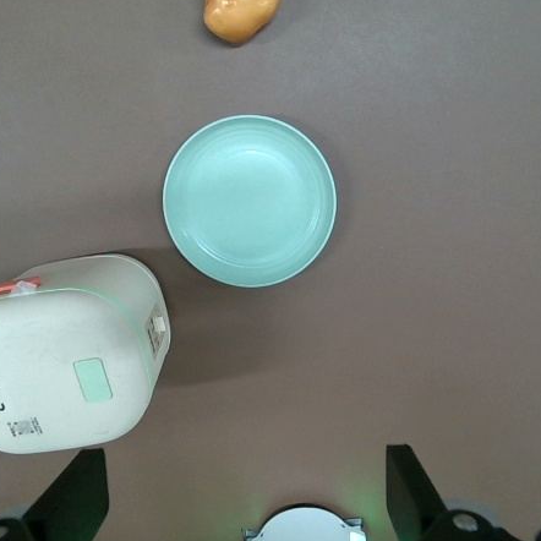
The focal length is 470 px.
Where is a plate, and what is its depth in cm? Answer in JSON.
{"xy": [249, 186], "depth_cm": 55.3}
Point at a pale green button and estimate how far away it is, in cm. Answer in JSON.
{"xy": [88, 370], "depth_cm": 43.0}
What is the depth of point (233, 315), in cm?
61.3
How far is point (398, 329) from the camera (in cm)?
62.4
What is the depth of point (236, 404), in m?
0.66
